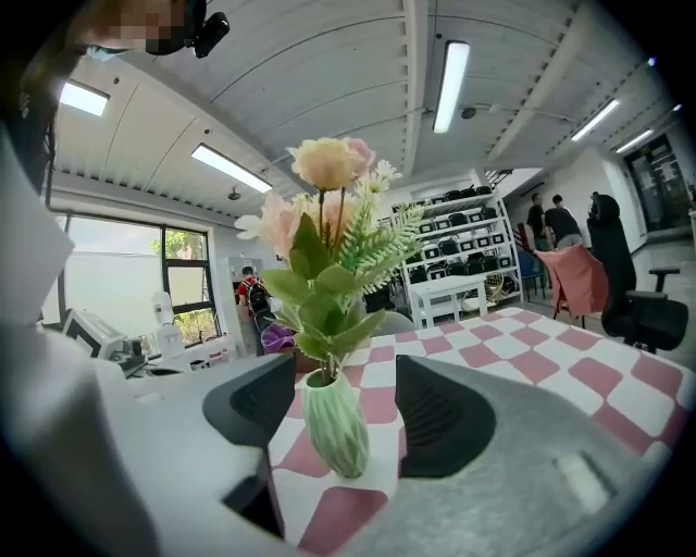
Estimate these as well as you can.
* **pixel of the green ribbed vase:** x=335, y=423
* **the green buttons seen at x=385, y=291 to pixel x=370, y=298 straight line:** not in the image
